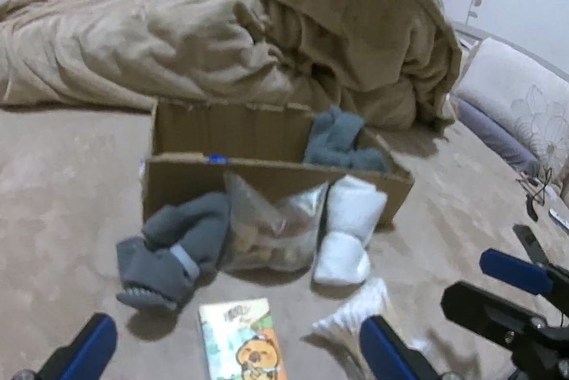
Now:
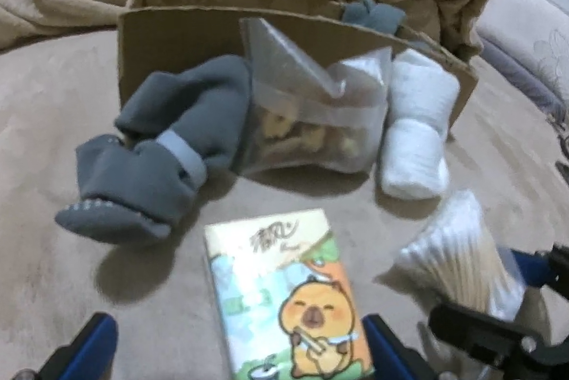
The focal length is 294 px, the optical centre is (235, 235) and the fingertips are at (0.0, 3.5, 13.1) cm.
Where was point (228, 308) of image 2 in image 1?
[210, 350]
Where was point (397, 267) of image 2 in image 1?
[313, 332]
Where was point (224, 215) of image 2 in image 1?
[209, 297]
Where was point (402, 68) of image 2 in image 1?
[338, 192]
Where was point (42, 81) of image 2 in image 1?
[71, 163]
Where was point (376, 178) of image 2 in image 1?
[313, 271]
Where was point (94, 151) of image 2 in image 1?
[129, 251]
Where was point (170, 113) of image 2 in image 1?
[178, 233]
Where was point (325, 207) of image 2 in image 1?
[270, 295]
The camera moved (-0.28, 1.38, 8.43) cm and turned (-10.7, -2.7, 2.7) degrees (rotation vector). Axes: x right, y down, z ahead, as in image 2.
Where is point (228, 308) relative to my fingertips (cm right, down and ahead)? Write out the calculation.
Match in image 1: (210, 350)
Lens distortion: too large to triangulate
Depth ~ 8.4 cm
Right of the camera = (x - centre x) * depth / focal length = (228 - 235) * 8.4 / 294 = -0.2 cm
Down from the camera = (y - centre y) * depth / focal length = (308 - 235) * 8.4 / 294 = 2.1 cm
Offset = (right, down, depth) - fingertips = (-0.2, 2.1, 8.4) - (0.0, 3.5, 13.1) = (-0.2, -1.4, -4.7) cm
Between the fingers? no
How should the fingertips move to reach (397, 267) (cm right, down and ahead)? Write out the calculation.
Match in image 1: (313, 332)
Lens distortion: too large to triangulate
Depth ~ 12.3 cm
Right of the camera ~ 7.6 cm
Down from the camera ~ 1.5 cm
Offset = (right, down, depth) - fingertips = (7.6, 1.5, 12.3) - (0.0, 3.5, 13.1) = (7.6, -2.0, -0.8) cm
Between the fingers? no
